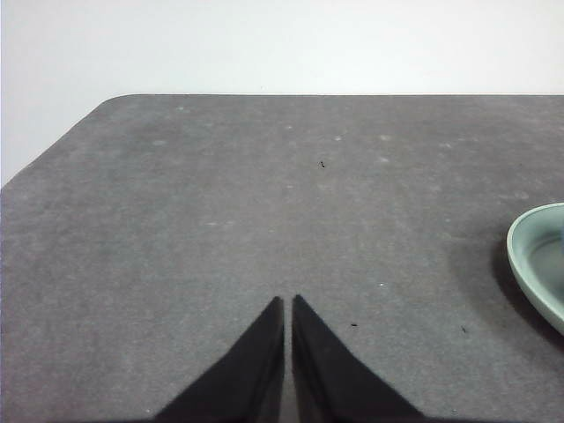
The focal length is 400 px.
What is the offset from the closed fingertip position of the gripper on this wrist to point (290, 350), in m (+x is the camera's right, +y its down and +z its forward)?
(0.000, 0.058, 0.130)

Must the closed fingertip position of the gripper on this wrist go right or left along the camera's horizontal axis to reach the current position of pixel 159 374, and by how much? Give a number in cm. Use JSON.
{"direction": "left", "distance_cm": 7.7}

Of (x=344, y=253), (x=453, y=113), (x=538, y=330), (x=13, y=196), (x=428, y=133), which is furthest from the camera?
(x=453, y=113)

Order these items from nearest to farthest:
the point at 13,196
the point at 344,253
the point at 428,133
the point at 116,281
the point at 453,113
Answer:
the point at 116,281 < the point at 344,253 < the point at 13,196 < the point at 428,133 < the point at 453,113

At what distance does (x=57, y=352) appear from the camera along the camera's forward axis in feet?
0.82

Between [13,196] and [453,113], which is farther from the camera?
[453,113]

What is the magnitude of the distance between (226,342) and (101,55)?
1.883ft

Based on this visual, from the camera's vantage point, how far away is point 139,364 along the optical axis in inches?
9.58

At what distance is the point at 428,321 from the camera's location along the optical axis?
0.894ft

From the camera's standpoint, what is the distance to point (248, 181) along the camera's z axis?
1.422ft

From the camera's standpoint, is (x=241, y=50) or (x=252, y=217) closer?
(x=252, y=217)

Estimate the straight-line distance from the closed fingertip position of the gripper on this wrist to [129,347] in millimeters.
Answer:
174

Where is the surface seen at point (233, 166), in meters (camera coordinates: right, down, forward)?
(-0.063, -0.053, 0.464)

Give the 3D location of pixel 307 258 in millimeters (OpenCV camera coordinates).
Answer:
(15, 38, 327)

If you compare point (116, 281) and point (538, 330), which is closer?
point (538, 330)

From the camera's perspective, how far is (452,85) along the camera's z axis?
26.77 inches

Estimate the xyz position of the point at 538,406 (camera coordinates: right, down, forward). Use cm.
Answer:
(13.9, 10.8, 22.1)

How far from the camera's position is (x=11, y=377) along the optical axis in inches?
9.20

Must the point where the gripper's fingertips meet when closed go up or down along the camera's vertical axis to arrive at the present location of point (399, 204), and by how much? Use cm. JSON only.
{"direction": "up", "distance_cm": 3.7}

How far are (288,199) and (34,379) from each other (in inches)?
9.89

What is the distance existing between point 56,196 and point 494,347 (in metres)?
0.41

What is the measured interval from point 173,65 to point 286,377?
567 millimetres

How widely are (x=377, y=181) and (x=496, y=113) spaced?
31.1 cm

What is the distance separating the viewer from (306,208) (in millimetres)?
390

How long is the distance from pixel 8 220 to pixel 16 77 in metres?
0.42

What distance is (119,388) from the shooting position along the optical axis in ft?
0.76

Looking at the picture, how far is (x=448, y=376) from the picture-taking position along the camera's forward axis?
238mm
